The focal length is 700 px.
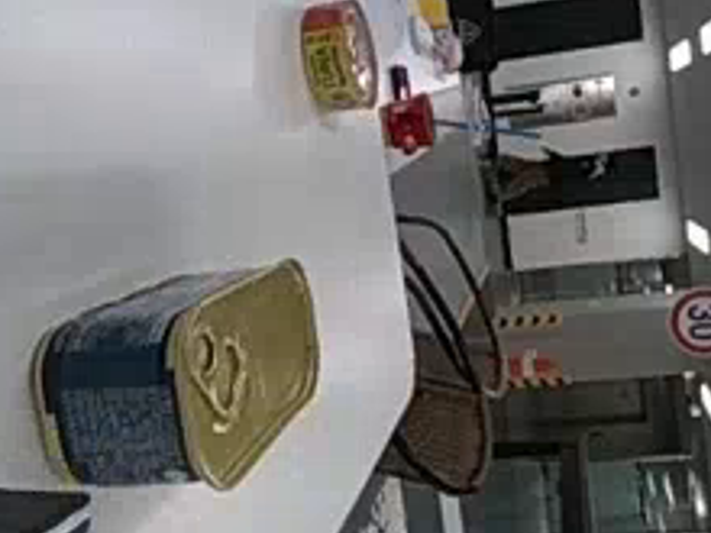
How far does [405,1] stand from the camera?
135.8 cm

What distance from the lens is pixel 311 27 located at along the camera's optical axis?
0.455 metres

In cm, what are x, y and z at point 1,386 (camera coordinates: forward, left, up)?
(20.0, 9.4, -3.2)

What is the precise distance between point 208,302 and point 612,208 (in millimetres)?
9168

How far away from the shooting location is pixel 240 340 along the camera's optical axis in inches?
9.14

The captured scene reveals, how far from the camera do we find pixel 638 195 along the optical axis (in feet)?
28.225

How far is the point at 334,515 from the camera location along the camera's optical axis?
43.1 cm

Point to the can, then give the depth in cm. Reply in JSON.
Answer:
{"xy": [179, 382], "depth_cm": 19.7}

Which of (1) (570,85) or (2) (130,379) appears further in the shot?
(1) (570,85)

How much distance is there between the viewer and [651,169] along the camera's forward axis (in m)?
8.483

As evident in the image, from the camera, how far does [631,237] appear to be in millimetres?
8764

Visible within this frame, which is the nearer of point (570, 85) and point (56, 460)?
point (56, 460)

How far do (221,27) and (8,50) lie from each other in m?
0.153

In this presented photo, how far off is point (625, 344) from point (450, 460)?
20.862 ft

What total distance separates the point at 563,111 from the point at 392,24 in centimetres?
786.2

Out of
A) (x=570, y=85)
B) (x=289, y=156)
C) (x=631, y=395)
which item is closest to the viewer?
(x=289, y=156)

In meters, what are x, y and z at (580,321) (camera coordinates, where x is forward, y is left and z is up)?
(7.291, -2.392, -0.582)

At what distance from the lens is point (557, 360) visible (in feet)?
24.231
